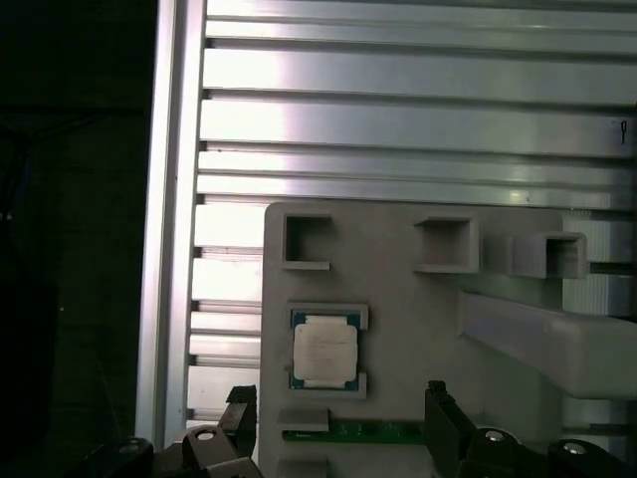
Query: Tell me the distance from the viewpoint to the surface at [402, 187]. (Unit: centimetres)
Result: 29.6 cm
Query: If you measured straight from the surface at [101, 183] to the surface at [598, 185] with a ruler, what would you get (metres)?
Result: 1.208 m
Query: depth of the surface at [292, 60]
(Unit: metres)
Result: 0.299 m
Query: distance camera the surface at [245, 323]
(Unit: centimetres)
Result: 29.3 cm
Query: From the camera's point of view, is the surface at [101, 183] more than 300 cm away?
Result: no
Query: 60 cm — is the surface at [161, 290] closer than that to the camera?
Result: yes
